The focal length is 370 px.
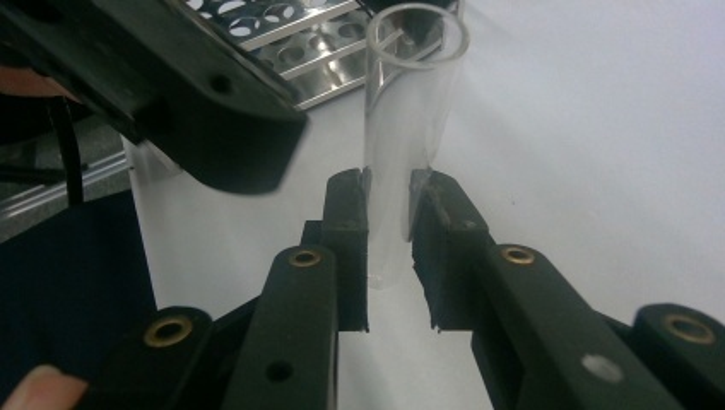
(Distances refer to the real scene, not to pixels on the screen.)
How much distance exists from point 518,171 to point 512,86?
80mm

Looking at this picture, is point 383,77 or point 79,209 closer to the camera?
point 383,77

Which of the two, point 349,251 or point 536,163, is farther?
point 536,163

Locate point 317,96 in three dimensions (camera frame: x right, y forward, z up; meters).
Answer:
(-0.032, 0.274, 0.081)

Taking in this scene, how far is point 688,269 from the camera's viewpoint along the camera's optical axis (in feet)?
0.626

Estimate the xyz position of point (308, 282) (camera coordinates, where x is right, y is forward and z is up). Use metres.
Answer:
(-0.010, 0.068, -0.014)

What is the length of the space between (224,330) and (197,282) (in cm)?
16.7

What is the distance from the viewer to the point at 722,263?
19.1 centimetres

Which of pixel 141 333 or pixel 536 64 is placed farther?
pixel 536 64

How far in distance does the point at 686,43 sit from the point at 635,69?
0.051 meters

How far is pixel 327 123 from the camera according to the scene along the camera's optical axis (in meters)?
0.273

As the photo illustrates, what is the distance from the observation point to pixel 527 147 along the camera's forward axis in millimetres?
243

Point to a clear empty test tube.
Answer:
(407, 128)

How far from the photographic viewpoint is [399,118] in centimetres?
6.9

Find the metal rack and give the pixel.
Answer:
(293, 41)

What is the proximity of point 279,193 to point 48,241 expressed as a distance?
0.645 feet

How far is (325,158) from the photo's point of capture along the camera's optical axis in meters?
0.256

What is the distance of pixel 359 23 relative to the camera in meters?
0.264

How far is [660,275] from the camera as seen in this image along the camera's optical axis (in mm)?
190
